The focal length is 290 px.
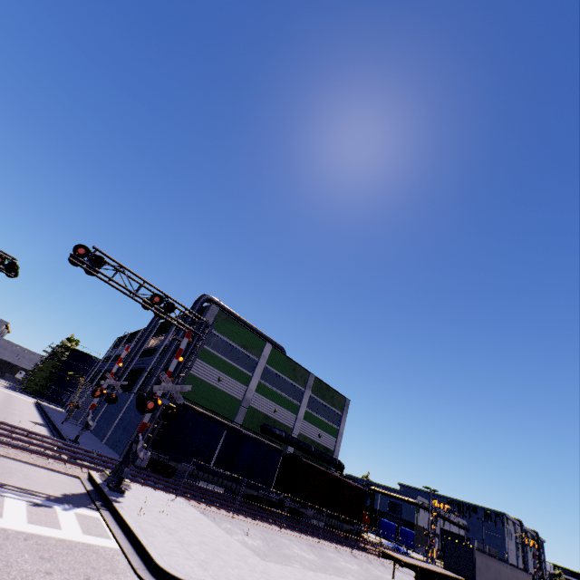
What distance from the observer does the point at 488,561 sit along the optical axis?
2691 cm

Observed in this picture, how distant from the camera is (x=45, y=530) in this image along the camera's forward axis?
733 cm

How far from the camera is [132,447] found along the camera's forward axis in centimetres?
1363

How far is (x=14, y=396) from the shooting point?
45062 millimetres

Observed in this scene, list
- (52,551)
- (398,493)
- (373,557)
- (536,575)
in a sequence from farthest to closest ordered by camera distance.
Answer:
(398,493) > (536,575) > (373,557) > (52,551)

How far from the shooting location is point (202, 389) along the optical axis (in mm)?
27875

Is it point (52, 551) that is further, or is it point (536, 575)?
point (536, 575)

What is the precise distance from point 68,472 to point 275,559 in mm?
10602

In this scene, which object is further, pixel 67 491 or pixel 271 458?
pixel 271 458

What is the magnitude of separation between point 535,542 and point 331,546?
187 ft

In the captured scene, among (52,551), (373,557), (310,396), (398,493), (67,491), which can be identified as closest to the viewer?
(52,551)

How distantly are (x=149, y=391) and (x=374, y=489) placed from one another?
77.1 m

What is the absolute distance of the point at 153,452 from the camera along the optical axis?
19578 millimetres

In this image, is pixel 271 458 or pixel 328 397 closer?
pixel 271 458

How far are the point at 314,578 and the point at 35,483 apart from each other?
1115cm

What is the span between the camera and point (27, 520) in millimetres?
7461

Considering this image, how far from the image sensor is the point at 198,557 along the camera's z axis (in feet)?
28.8

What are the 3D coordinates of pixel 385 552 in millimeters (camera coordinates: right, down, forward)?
(6640, 18221, 20141)

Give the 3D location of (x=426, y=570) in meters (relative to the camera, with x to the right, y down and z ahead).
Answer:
(9.78, 20.11, 20.80)

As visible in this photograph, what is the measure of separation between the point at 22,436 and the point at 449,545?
3536 centimetres

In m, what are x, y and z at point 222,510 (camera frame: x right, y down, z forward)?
(-4.20, 13.72, 18.03)

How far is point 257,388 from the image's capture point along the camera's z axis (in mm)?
32031

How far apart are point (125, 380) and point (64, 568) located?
3486 centimetres
